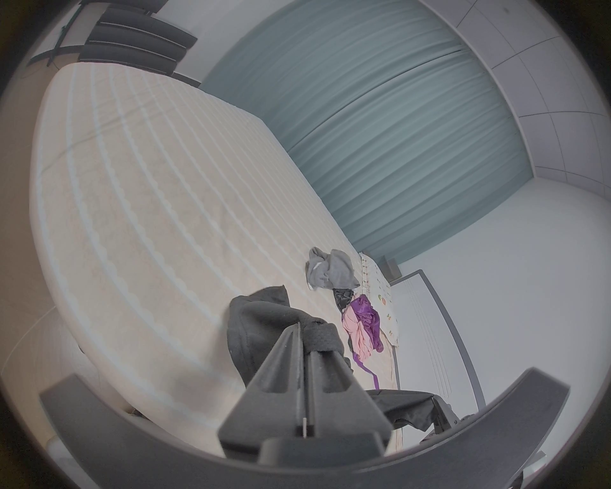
The spot at column 301, row 246 has a depth from the camera of 0.64 m.
Measured from the camera, the closer of the spot at column 330, row 113 and the spot at column 449, row 310 is the spot at column 449, row 310.
Out of the spot at column 280, row 206 and the spot at column 307, row 133, the one further from the camera is the spot at column 307, row 133.
The distance from the spot at column 380, row 190 to the spot at column 307, row 133 is 0.91 m.
The distance from the spot at column 449, row 310 to the spot at column 330, row 113 is 1.91 m.
Measured from the camera, the spot at column 432, row 164 is 1.23 m away.
